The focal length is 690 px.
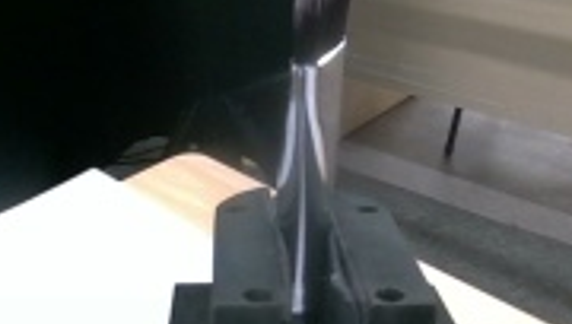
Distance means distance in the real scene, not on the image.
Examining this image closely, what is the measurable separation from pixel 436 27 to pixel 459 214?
0.44m

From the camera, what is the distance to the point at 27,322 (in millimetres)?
423

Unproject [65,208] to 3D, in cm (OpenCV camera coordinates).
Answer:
(-17.7, 3.7, 53.7)

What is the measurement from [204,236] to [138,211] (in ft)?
0.22

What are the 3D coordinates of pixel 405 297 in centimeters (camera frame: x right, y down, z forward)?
(1.3, 1.5, 7.8)

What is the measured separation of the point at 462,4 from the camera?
149.5 cm

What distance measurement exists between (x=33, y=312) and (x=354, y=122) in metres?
1.68

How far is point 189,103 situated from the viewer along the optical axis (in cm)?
120.6

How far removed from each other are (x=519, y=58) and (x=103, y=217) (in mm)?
1146

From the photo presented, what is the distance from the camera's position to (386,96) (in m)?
2.14

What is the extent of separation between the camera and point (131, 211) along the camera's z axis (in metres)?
0.53

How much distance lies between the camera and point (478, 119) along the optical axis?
2.07 meters

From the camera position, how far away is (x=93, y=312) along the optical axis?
0.43 m

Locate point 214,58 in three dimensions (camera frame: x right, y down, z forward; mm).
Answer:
(-130, -182, 1235)

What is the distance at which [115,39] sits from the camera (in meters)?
1.10

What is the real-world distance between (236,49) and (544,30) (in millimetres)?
607

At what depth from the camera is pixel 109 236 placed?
1.635ft
